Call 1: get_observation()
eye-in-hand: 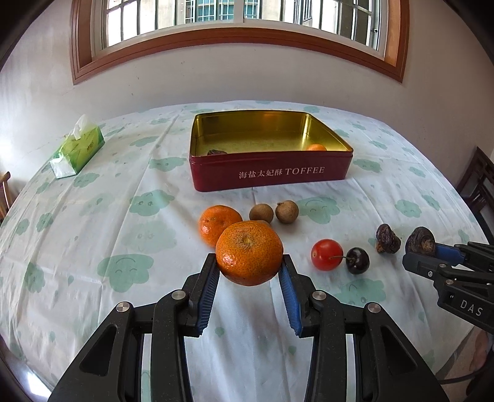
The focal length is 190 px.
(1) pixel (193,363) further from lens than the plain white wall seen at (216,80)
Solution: no
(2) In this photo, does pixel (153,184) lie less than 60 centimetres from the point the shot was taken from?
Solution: yes
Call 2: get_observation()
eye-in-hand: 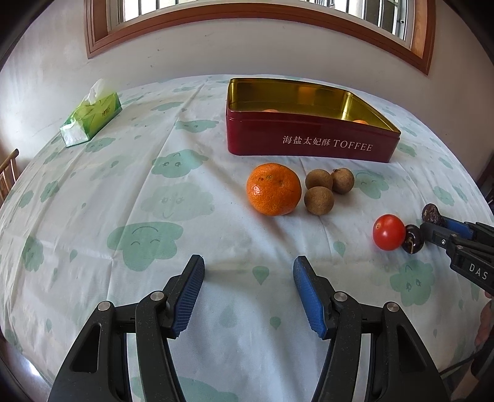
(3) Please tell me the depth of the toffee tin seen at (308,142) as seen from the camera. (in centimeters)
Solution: ~19.4 centimetres
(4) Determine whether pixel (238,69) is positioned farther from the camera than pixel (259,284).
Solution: yes
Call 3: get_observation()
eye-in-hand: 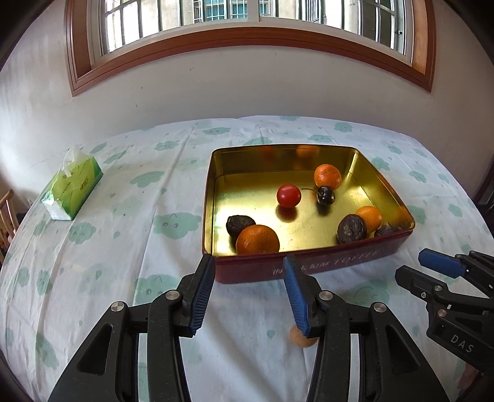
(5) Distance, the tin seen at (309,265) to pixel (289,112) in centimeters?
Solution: ~57.0 centimetres
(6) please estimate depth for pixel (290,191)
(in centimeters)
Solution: ~23.1 centimetres
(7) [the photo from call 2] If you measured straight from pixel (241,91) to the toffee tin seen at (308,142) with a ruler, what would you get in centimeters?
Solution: ~18.7 centimetres
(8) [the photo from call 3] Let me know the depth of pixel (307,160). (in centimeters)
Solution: ~29.0 centimetres
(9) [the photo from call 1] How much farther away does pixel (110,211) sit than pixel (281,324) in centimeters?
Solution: ~7.7 centimetres
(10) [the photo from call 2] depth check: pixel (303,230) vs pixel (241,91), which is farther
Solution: pixel (241,91)
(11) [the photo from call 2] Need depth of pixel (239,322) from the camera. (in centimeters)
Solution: ~10.1 centimetres
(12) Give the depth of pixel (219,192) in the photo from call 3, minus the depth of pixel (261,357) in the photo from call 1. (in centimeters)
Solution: 15.6 centimetres
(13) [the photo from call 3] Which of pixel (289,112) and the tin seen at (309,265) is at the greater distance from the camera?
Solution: pixel (289,112)
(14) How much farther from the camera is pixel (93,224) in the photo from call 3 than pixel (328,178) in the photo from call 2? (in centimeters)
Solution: 7.3 centimetres
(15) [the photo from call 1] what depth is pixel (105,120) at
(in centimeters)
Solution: ~50.3 centimetres
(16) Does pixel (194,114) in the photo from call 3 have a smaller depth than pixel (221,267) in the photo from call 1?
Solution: no
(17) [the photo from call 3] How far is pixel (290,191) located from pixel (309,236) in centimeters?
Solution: ~6.1 centimetres
